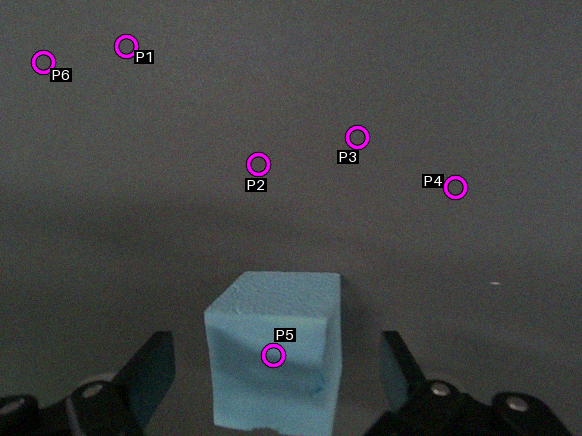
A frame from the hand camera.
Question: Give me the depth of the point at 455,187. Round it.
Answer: 0.18 m

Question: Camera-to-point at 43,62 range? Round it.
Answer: 0.22 m

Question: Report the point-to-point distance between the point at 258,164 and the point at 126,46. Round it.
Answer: 0.11 m

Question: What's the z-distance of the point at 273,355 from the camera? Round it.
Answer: 0.15 m

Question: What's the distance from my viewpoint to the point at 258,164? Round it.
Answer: 0.20 m

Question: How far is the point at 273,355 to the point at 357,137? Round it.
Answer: 0.12 m

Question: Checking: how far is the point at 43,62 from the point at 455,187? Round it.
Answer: 0.26 m

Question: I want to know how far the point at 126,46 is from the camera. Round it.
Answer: 0.21 m

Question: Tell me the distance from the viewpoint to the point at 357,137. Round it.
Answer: 0.19 m

